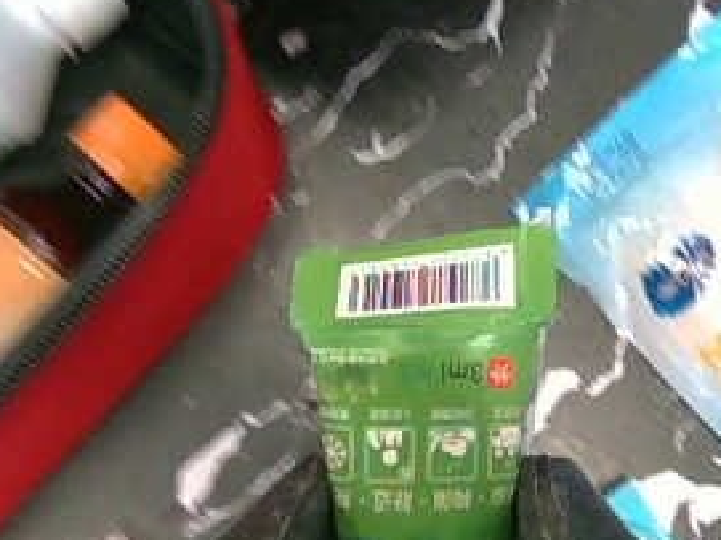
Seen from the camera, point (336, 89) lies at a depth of 304 mm.
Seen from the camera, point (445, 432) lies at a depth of 126 mm.
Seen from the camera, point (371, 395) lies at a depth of 126 mm.
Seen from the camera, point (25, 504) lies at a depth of 293 mm.
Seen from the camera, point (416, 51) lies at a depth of 305 mm.
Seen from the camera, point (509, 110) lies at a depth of 302 mm.
